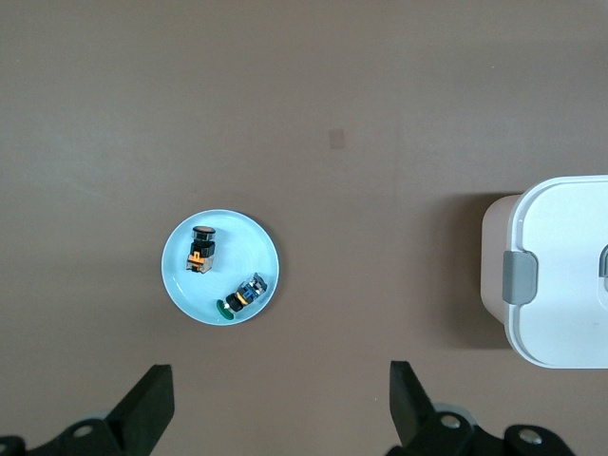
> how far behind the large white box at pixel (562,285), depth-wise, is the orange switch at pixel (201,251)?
The additional distance from the camera to the orange switch at pixel (201,251), beyond the large white box at pixel (562,285), is 4.5 inches.
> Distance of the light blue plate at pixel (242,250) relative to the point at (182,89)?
The Euclidean distance from the point at (182,89) to the light blue plate at pixel (242,250) measures 10.5 inches.
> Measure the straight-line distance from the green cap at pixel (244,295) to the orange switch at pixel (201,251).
The estimated distance from the orange switch at pixel (201,251) to the green cap at pixel (244,295) is 3.7 inches.
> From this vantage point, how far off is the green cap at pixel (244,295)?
The distance from the camera to the green cap at pixel (244,295) is 22.0 inches.
